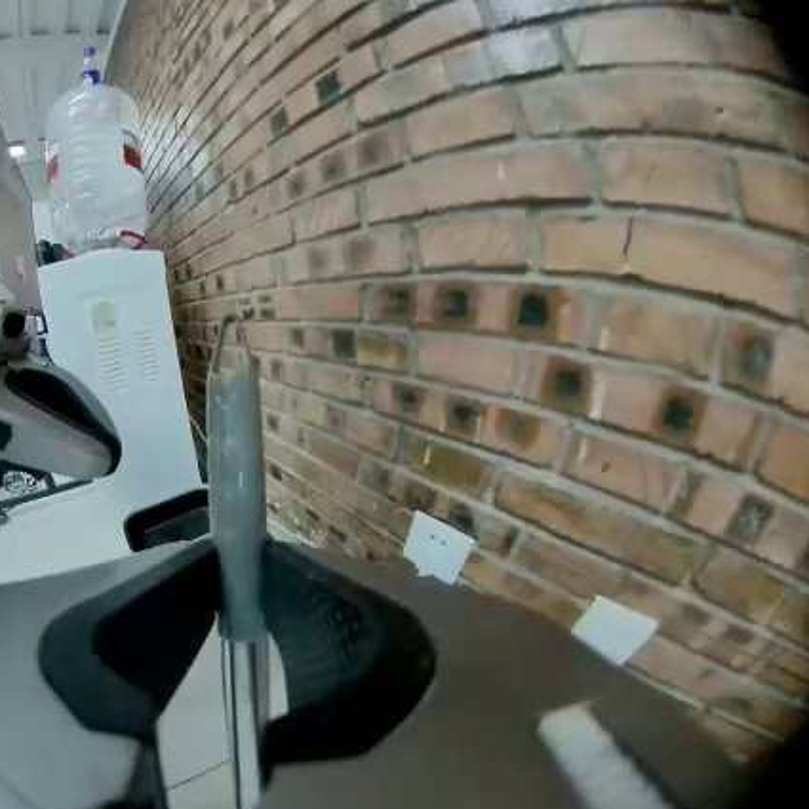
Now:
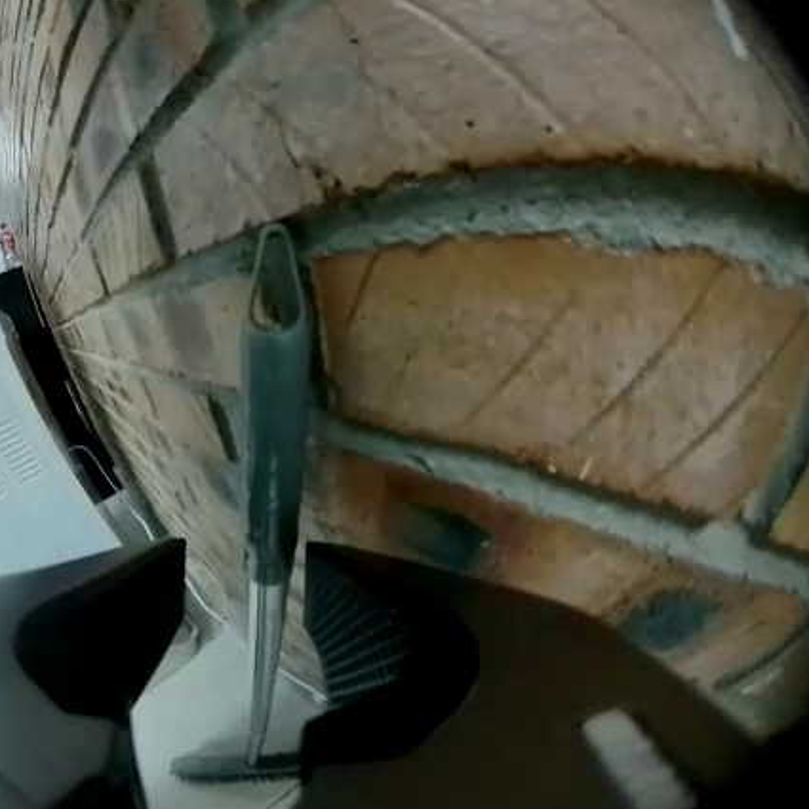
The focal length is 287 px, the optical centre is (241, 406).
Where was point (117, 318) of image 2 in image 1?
[295, 256]
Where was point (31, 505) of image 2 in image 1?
[143, 404]
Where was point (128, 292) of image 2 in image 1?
[319, 240]
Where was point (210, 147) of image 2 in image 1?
[392, 192]
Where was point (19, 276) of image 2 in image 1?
hidden
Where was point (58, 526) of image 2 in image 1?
[156, 428]
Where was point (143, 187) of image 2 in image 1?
[354, 196]
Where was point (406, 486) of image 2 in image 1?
[443, 287]
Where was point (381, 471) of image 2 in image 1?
[435, 285]
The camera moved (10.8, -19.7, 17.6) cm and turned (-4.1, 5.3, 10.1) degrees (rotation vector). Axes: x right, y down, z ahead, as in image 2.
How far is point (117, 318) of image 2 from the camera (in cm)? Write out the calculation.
Match in image 1: (295, 256)
Lens distortion: too large to triangulate
Depth by eye ≈ 22.4 cm
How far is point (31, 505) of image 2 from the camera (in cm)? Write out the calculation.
Match in image 1: (143, 404)
Lens distortion: too large to triangulate
Depth by eye ≈ 47.0 cm
